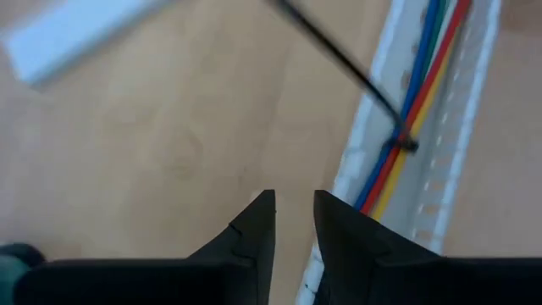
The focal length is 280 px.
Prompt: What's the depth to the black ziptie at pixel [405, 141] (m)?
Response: 0.169

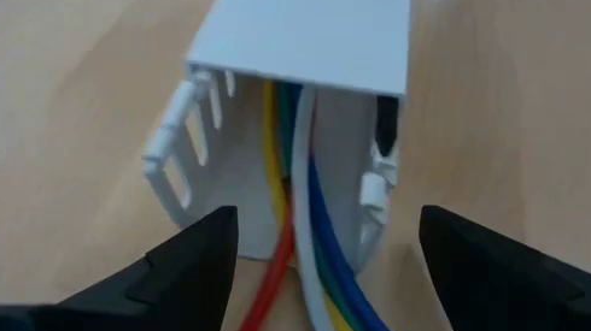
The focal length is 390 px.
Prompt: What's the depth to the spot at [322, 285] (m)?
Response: 0.103

